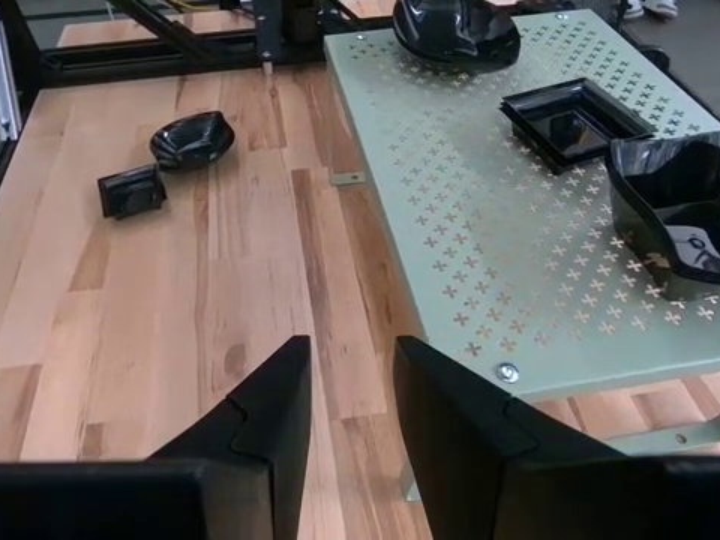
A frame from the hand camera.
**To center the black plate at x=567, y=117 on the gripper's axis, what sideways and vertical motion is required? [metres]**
Right: 0.144 m / up: 0.040 m.

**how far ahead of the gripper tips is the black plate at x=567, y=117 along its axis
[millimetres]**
210 mm.

